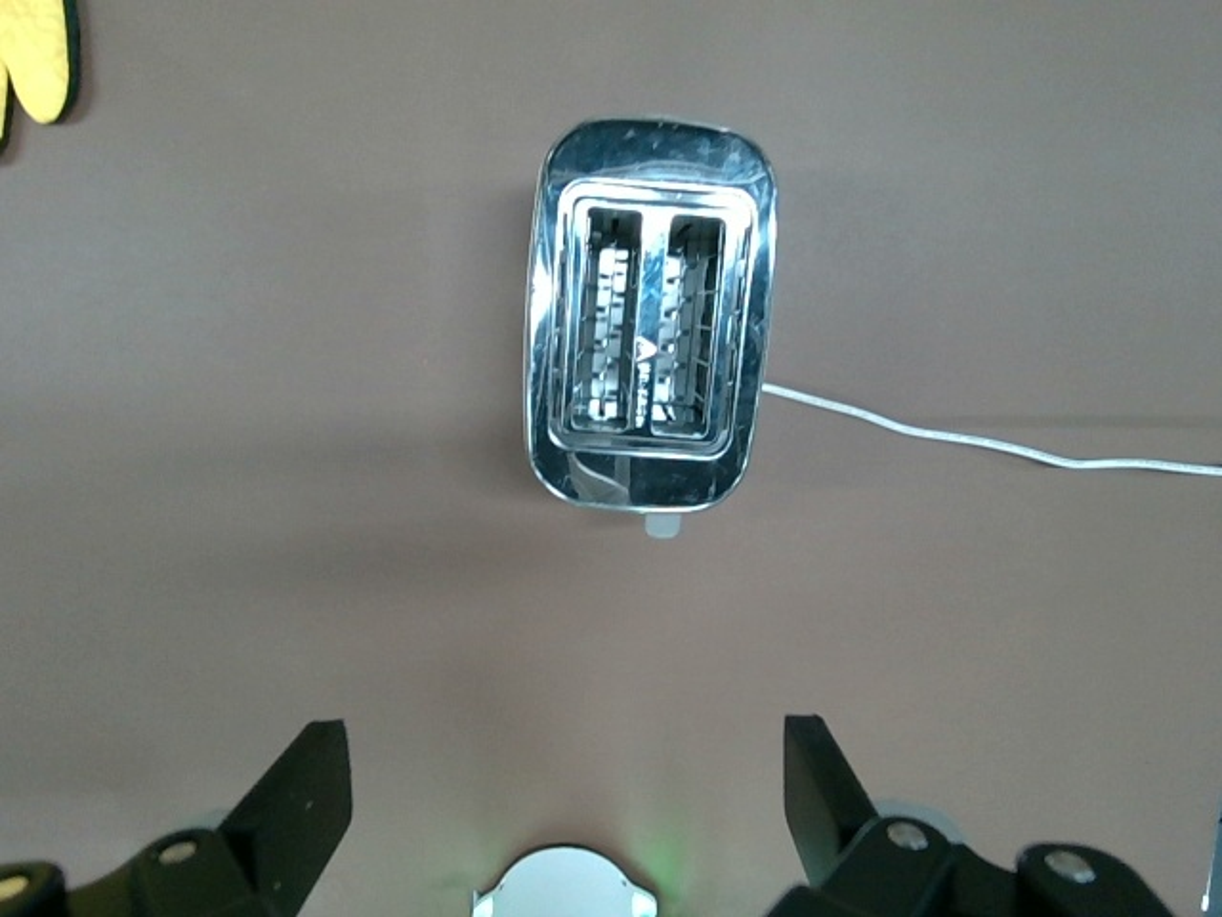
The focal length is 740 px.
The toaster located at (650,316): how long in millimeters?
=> That's around 246 mm.
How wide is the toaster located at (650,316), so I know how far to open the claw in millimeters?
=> The toaster located at (650,316): about 157 mm.
